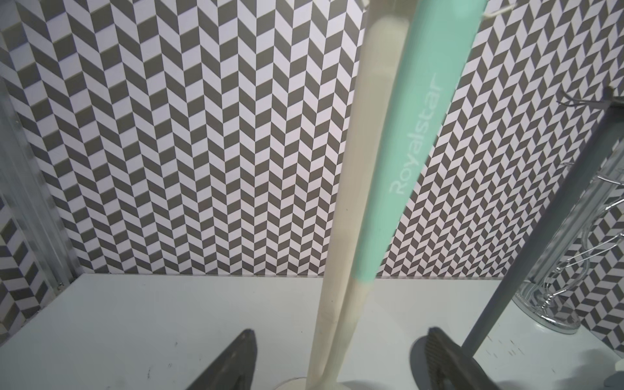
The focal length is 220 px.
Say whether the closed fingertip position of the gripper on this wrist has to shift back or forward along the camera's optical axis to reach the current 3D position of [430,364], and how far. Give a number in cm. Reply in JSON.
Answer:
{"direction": "back", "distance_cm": 1.9}

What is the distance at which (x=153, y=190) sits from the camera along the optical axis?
1.248 feet

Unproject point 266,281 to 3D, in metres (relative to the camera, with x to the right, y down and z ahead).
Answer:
(-0.139, 0.146, 0.474)

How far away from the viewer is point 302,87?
343 mm

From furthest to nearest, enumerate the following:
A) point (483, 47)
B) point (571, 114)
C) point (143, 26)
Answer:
point (571, 114), point (483, 47), point (143, 26)

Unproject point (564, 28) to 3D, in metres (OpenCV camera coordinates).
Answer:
(0.398, -0.295, 0.376)

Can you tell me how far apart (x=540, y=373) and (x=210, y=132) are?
71.1 cm

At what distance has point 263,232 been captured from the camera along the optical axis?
447 millimetres

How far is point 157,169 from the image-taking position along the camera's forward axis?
36.7 cm

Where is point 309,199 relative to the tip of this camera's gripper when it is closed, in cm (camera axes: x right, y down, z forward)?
(-4.1, -6.9, 33.6)

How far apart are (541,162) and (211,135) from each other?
68.2 cm

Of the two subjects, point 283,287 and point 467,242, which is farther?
point 467,242

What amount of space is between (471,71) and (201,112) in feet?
1.48

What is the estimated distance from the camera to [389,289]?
0.52 meters

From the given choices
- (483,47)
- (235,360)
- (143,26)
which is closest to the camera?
(235,360)

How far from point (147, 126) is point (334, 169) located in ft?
1.00

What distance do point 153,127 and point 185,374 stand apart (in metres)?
0.35

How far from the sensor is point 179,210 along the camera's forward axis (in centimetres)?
40.2

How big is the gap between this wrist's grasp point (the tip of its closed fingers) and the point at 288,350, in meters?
0.33

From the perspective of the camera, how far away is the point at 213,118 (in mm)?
345

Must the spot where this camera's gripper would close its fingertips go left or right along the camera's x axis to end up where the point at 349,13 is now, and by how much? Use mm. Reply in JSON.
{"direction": "right", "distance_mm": 26}

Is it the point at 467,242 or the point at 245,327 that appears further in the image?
the point at 467,242

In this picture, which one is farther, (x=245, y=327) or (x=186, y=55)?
(x=245, y=327)

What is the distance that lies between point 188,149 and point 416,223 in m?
0.47

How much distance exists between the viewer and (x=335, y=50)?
1.082ft

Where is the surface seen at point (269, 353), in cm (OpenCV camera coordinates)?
(-10.1, 21.8, 35.4)

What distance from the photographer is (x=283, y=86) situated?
33.9cm
